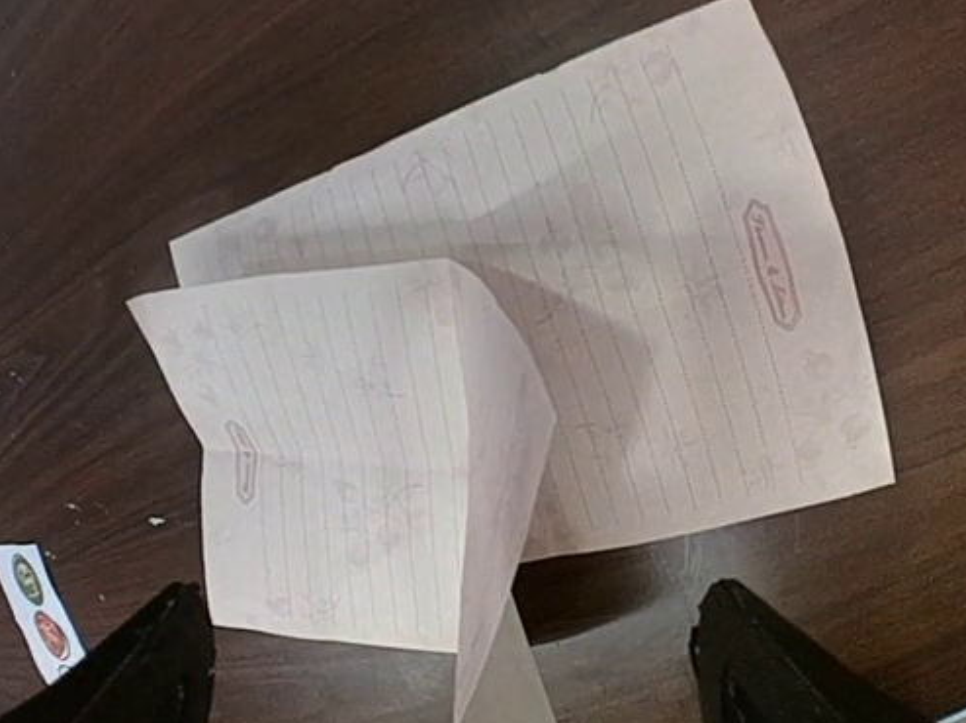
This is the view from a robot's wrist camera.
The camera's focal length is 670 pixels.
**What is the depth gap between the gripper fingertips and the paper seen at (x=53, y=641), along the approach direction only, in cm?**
Something like 12.4cm.

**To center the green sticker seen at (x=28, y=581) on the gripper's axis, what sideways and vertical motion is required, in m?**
Shift 0.238m to the left and 0.193m down.

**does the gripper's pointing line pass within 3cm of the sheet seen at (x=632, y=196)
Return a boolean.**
False

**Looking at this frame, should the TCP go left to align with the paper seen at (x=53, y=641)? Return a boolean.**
True

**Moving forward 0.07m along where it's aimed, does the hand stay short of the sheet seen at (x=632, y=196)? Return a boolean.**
True

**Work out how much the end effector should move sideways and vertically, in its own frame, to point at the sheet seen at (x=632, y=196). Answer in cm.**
Shift 5.0cm to the right and 3.6cm up.

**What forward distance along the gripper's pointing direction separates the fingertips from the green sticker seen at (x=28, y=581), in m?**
Approx. 0.141m.

